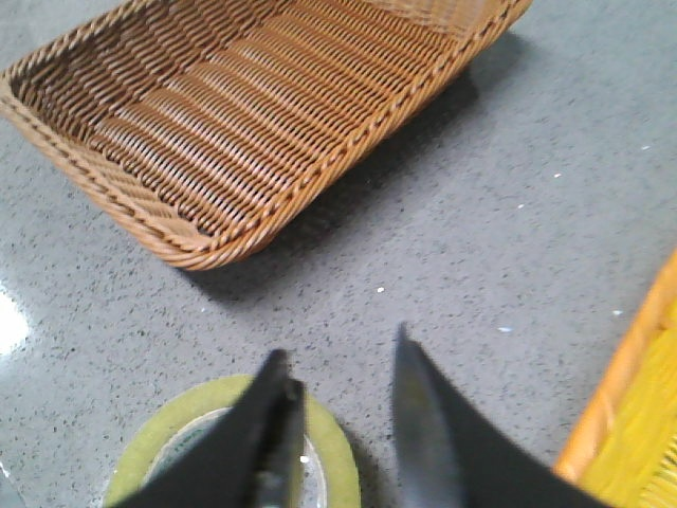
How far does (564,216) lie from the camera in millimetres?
356

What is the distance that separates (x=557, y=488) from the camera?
63 millimetres

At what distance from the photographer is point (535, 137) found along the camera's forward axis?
15.62 inches

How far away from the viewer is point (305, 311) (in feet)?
1.060

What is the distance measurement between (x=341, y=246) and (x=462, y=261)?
3.16 inches

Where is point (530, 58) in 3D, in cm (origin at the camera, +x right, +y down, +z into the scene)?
(16.6, -15.5, 44.6)

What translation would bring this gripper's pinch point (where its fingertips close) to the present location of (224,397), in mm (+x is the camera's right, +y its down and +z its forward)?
(-55, 42, 131)

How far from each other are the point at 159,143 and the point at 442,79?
0.697ft

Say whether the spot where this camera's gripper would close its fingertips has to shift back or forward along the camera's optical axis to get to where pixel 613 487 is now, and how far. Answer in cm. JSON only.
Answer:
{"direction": "forward", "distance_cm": 10.8}

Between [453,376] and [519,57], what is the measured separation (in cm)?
29.2

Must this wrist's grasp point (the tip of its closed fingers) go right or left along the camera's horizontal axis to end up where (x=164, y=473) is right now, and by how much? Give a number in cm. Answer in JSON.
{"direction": "left", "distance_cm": 2.6}

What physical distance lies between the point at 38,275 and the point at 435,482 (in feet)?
1.136

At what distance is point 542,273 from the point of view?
33.2 cm

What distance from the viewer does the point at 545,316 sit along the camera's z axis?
0.315m

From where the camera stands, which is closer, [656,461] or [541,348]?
[656,461]

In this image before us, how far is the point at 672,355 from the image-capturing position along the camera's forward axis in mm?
252

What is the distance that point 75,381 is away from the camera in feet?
1.000

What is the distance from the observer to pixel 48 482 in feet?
0.900

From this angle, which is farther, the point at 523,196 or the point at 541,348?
the point at 523,196

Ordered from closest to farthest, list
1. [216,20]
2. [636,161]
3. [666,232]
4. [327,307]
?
[327,307]
[666,232]
[636,161]
[216,20]

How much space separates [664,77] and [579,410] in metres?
0.300

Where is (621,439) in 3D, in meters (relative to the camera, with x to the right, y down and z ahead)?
(0.121, 0.084, 0.222)

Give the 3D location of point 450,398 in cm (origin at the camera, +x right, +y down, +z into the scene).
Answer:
(1.9, 2.6, 8.7)

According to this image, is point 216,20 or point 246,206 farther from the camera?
point 216,20

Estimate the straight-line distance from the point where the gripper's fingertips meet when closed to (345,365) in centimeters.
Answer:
19.1

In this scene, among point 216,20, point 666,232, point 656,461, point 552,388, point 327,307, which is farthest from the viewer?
point 216,20

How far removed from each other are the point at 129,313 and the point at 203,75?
0.715ft
